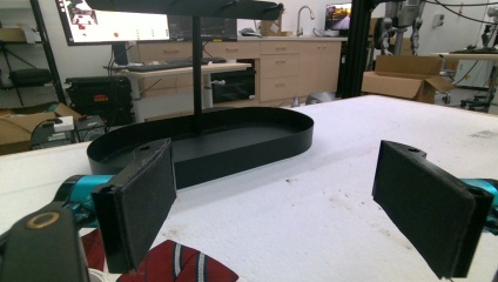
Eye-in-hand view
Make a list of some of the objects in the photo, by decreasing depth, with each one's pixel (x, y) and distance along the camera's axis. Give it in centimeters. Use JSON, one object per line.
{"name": "cardboard box", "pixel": [406, 49], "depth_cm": 354.4}
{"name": "wooden cabinet", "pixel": [318, 60], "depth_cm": 353.5}
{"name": "humanoid robot", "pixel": [401, 15], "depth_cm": 325.6}
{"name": "wooden cabinet", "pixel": [280, 61], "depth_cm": 319.8}
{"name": "cardboard box", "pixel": [268, 28], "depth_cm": 311.4}
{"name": "wooden cabinet", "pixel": [241, 49], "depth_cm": 285.1}
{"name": "black storage bin", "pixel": [108, 98], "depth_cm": 254.0}
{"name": "wooden cabinet", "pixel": [143, 53], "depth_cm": 232.0}
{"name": "computer monitor", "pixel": [214, 29], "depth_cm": 193.4}
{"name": "cardboard box", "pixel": [408, 78], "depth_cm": 191.9}
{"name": "cardboard box", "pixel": [17, 125], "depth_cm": 191.7}
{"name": "computer monitor", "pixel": [82, 25], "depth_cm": 137.4}
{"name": "red striped necktie", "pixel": [169, 261], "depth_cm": 16.4}

